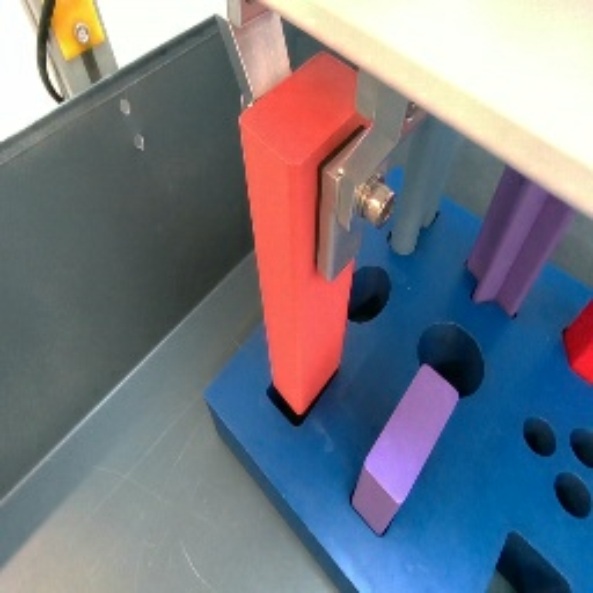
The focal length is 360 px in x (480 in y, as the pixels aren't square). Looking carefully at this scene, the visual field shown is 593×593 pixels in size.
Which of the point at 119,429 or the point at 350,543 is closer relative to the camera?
the point at 350,543

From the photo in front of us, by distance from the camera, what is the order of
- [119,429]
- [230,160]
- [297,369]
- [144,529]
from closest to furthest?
1. [297,369]
2. [144,529]
3. [119,429]
4. [230,160]

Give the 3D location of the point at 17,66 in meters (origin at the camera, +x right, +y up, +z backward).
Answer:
(-0.207, 0.131, -0.272)

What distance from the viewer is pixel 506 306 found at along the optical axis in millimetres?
252

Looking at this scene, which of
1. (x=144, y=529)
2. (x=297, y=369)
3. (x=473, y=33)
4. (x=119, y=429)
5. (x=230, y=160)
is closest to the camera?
(x=473, y=33)

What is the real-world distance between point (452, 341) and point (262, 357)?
0.450ft

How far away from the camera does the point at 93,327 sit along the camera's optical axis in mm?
265

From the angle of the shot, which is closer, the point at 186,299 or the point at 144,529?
the point at 144,529

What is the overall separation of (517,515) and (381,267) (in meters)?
0.145

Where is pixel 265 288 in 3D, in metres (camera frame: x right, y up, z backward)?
(-0.011, 0.003, -0.159)

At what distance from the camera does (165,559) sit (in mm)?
234

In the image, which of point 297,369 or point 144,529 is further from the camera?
point 144,529

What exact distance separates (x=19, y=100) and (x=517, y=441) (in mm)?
397

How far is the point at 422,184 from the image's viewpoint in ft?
0.788

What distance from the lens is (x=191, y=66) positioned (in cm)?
26.3

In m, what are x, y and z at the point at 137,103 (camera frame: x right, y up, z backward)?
(-0.104, 0.099, -0.245)

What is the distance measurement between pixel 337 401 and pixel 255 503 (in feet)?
0.264

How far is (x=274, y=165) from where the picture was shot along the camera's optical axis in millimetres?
107

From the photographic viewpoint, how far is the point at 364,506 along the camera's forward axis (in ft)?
0.602

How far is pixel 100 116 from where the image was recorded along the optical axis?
0.761 feet

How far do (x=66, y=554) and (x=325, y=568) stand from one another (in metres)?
0.170

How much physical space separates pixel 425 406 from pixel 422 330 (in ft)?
0.284

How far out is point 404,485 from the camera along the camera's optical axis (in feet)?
0.509
